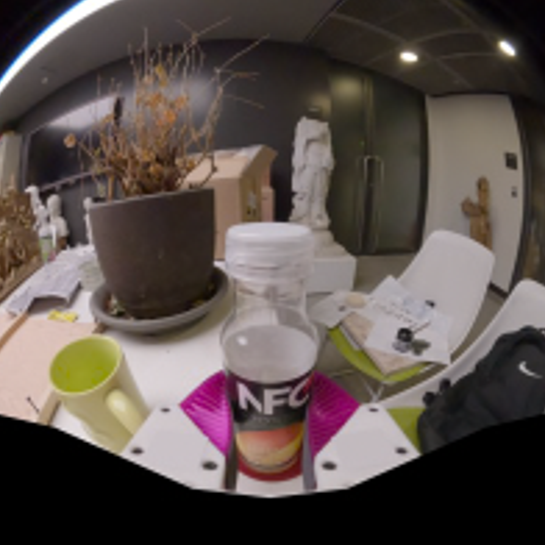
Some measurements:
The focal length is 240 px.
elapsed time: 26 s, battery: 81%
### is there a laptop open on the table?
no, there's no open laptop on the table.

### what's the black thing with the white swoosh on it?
it's a black nike bag sitting on a chair.

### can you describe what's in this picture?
a gripper is at a clear bottle labelled nfc on a white table, with a green mug and a big pot of dried branches nearby, and white chairs and a statue behind.

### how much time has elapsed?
26 seconds

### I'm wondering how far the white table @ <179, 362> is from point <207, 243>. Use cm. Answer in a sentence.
I'd say 18.7 centimeters.

